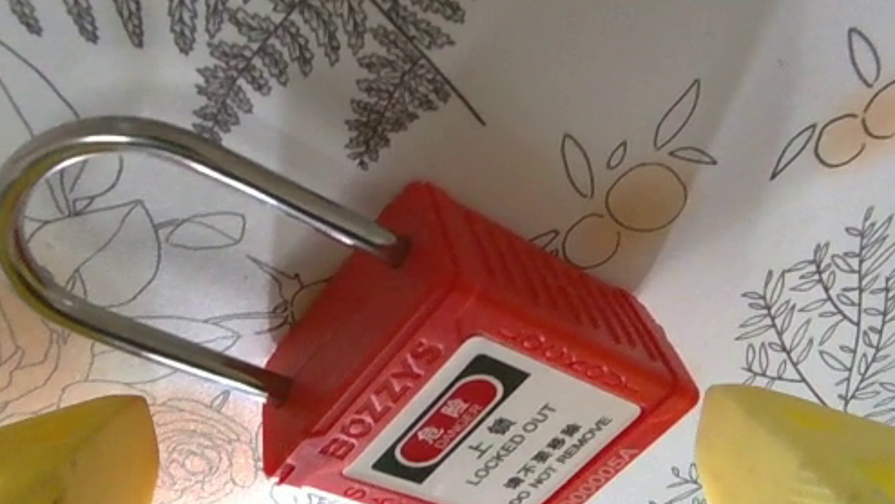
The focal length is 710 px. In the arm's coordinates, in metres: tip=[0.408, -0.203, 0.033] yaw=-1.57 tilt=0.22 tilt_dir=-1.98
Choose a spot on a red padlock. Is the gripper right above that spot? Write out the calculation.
Red padlock: pixel (471, 401)
Where the gripper would land: (427, 424)
Gap right in the image: about 0.005 m
Gap up in the image: about 0.009 m
Image right, in the arm's axes = (cos(yaw), sin(yaw)) = (cos(-1.57), sin(-1.57)) = (0.001, -1.000)
Image up, in the arm's axes = (-sin(yaw), cos(yaw)) = (1.000, 0.001)
Move = gap right * image right + gap up * image up = 0.005 * (0.001, -1.000) + 0.009 * (1.000, 0.001) = (0.009, -0.005) m
Target = tip + move = (0.408, -0.203) + (0.009, -0.005) = (0.417, -0.208) m
Distance to move = sqrt(0.009^2 + (-0.005)^2) = 0.010 m
Lined up (within 0.02 m)? 0.010 < 0.02, so yes
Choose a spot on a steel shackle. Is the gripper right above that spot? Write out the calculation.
Steel shackle: pixel (147, 348)
Where the gripper would land: (427, 424)
Gap right in the image: about -0.035 m
Gap up in the image: about 0.010 m
Image right, in the arm's axes = (cos(yaw), sin(yaw)) = (cos(-1.57), sin(-1.57)) = (0.001, -1.000)
Image up, in the arm's axes = (-sin(yaw), cos(yaw)) = (1.000, 0.001)
Move = gap right * image right + gap up * image up = -0.035 * (0.001, -1.000) + 0.010 * (1.000, 0.001) = (0.010, 0.035) m
Target = tip + move = (0.408, -0.203) + (0.010, 0.035) = (0.418, -0.168) m
Distance to move = sqrt(0.010^2 + 0.035^2) = 0.036 m
Lined up (within 0.02 m)? 0.036 >= 0.02, so no
